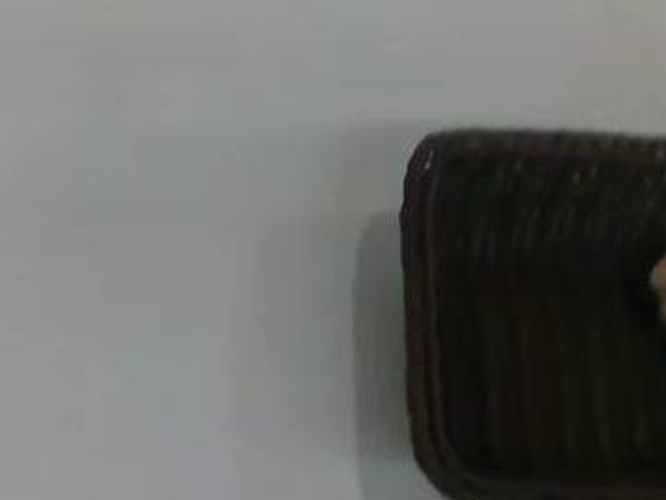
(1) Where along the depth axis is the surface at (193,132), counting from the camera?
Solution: 68.5 cm.
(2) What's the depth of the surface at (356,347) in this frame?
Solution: 63.5 cm.
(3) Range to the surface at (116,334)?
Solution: 61.9 cm.
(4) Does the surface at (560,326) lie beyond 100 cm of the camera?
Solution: No.
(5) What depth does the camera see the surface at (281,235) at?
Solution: 66.1 cm.
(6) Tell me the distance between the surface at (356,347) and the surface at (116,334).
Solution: 13.1 cm.
